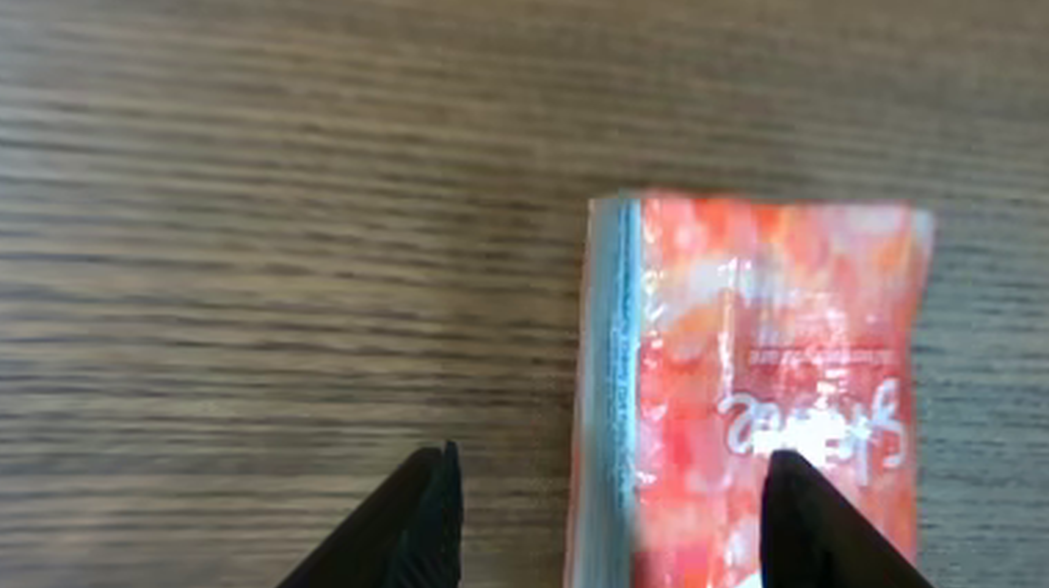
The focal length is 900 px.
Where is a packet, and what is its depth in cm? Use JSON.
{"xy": [749, 299], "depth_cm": 12.3}
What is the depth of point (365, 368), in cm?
13.9
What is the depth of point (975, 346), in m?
0.171
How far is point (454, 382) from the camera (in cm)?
14.2
